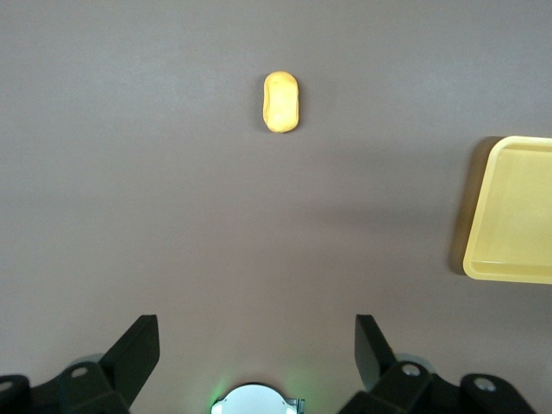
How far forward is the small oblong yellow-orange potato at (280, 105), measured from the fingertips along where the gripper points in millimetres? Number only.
359
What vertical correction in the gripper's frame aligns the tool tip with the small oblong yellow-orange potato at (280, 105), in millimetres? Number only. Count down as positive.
-190
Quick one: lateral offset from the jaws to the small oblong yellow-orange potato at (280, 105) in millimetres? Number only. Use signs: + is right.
13
